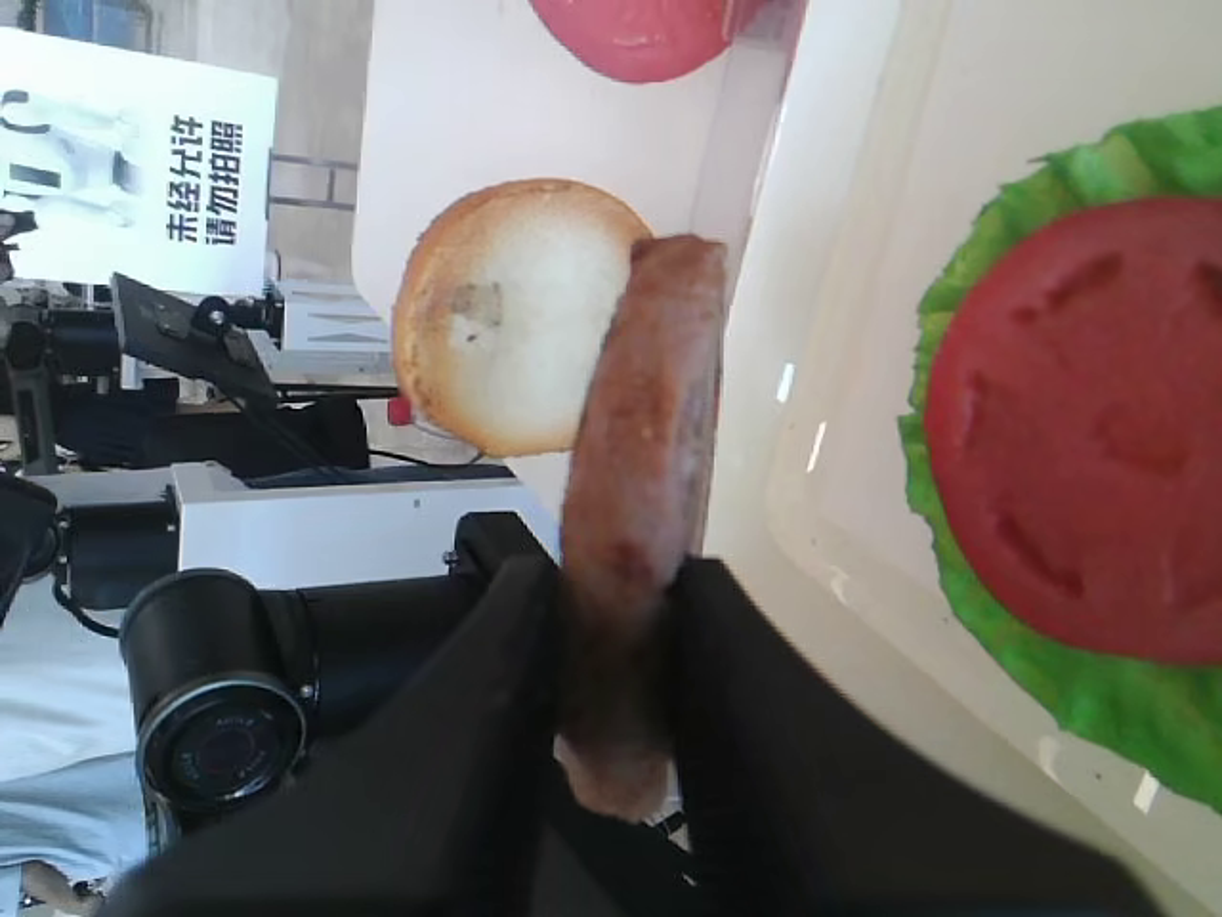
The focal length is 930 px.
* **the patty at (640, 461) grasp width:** 17mm
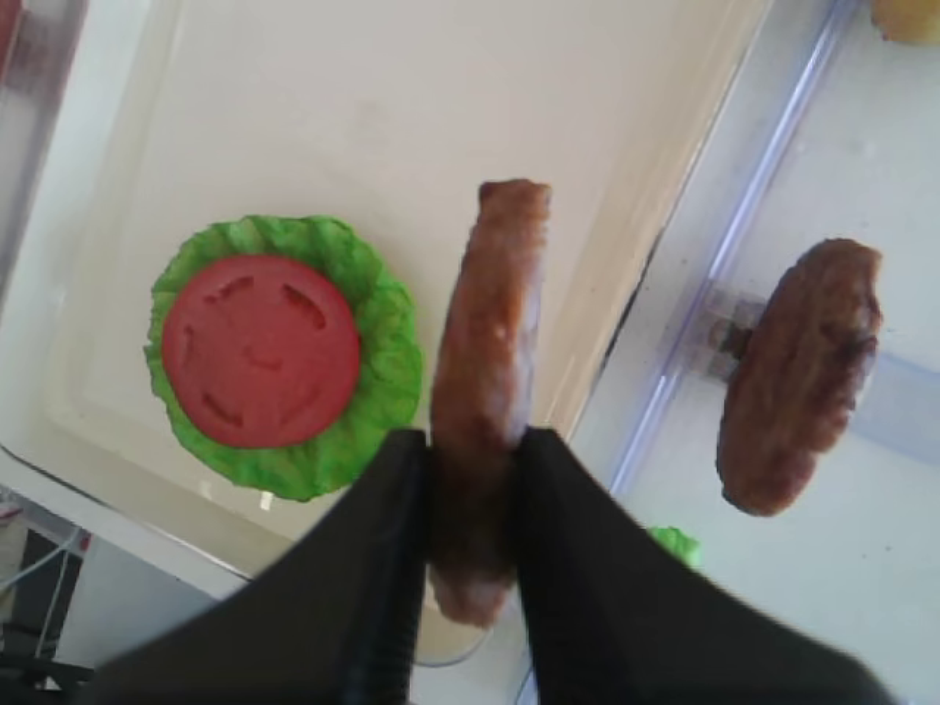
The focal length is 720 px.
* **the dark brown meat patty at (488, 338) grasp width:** 15mm
